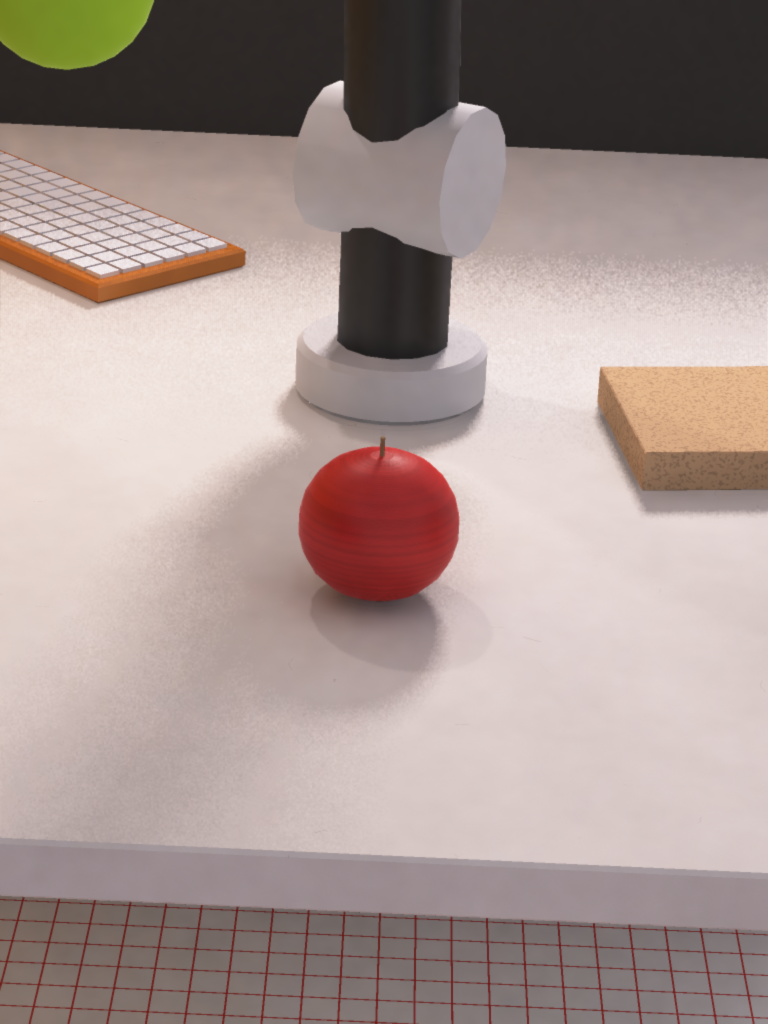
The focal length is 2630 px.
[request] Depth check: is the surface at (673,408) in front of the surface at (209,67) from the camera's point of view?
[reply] yes
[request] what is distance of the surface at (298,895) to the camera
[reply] 1.16 m from the camera.
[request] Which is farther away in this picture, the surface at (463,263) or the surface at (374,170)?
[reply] The surface at (463,263), by depth.
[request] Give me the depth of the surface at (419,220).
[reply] Roughly 1.55 m.
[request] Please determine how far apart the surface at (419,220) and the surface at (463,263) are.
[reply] It's about 0.33 m.
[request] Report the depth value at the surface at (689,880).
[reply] Somewhere near 1.15 m.
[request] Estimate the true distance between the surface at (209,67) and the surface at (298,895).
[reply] Around 1.11 m.
